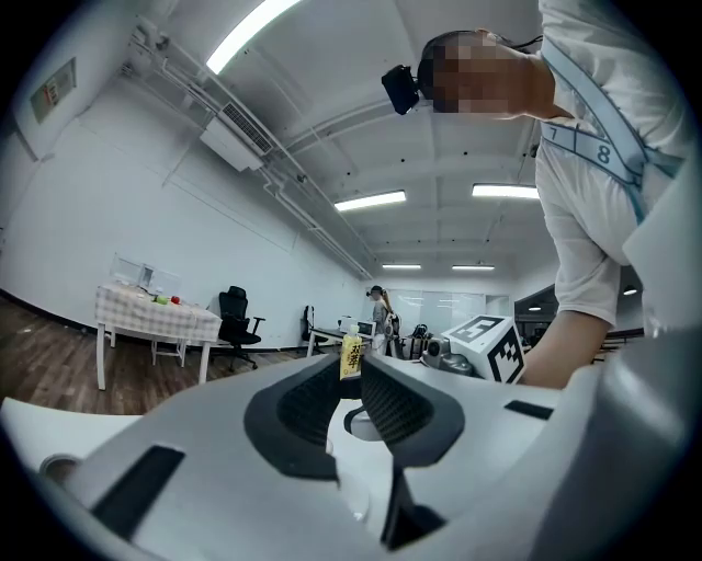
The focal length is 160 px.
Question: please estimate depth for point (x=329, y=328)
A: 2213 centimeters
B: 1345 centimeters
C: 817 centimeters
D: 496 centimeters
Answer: D

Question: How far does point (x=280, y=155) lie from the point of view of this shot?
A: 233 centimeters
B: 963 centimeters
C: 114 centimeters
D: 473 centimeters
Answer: A

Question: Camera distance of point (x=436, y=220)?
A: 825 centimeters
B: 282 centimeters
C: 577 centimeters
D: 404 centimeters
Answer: D

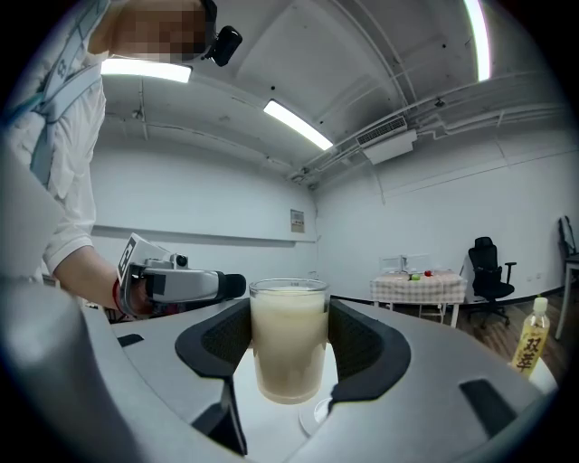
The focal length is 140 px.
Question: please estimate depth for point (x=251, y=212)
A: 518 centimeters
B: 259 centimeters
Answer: B

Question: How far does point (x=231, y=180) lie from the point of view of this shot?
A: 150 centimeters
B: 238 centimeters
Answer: B

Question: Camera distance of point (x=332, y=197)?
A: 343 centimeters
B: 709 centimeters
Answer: A

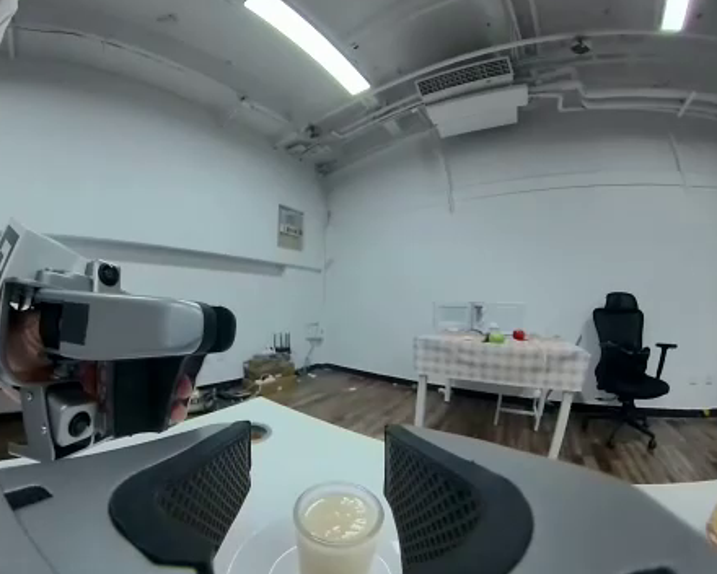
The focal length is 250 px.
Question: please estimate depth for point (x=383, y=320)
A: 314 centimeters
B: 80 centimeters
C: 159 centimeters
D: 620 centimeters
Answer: A

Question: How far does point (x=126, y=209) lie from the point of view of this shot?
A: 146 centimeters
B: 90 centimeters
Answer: A

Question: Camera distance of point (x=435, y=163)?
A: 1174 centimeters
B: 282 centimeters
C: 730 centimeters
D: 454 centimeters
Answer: B

